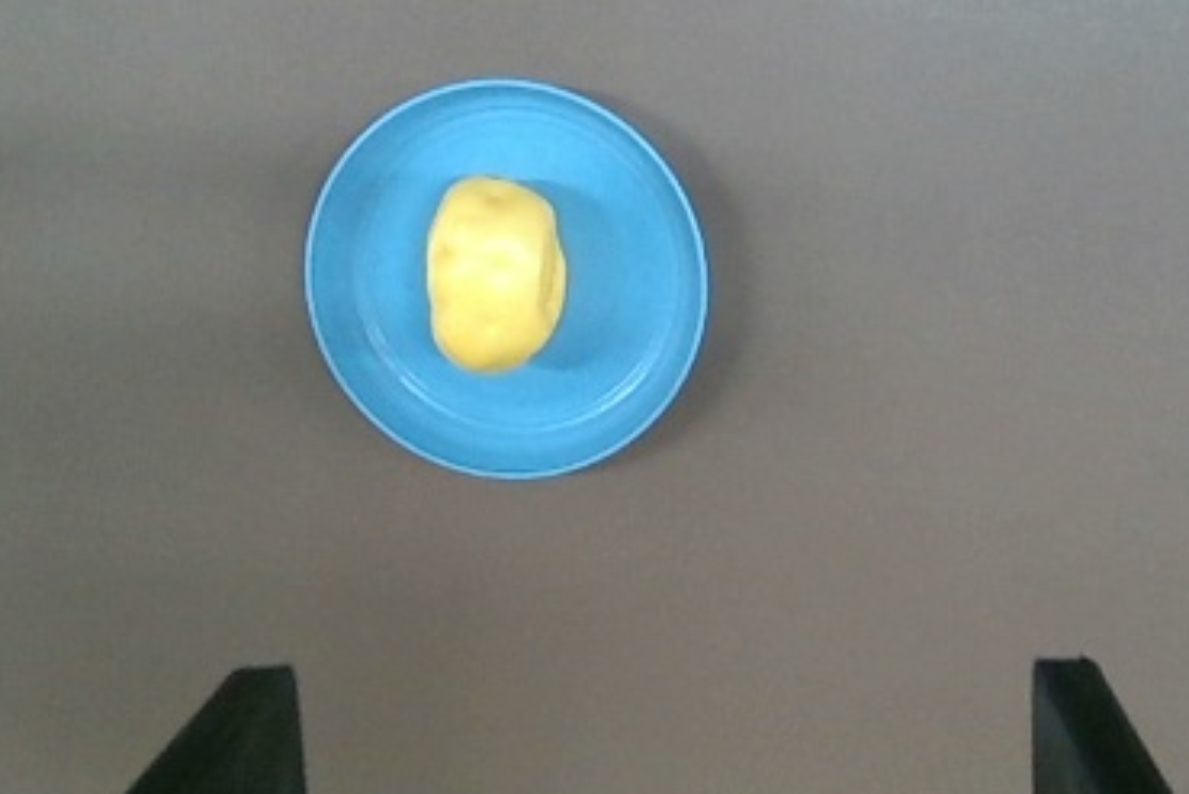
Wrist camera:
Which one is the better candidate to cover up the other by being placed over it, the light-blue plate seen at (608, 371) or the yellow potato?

the light-blue plate

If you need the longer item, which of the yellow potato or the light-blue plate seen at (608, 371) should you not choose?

the yellow potato

